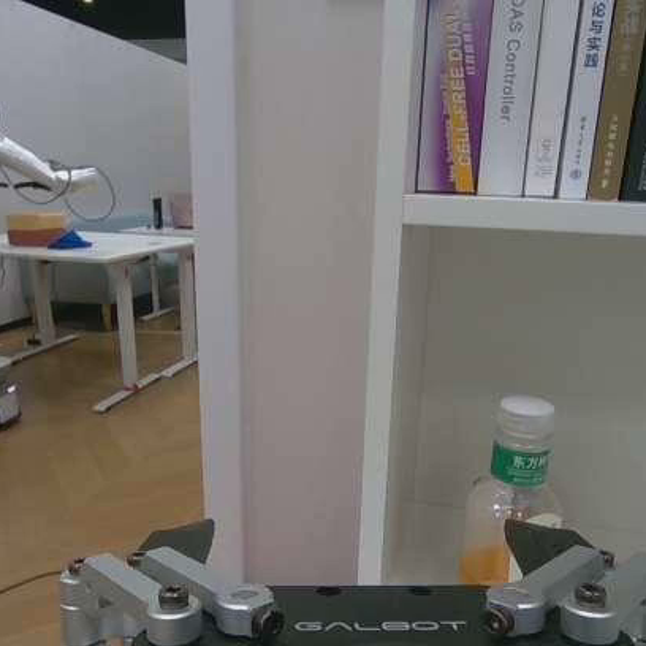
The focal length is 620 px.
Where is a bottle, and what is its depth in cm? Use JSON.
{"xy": [513, 491], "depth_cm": 45.1}
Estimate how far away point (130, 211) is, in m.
4.52
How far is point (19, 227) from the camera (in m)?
2.90
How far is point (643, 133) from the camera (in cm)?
39.3
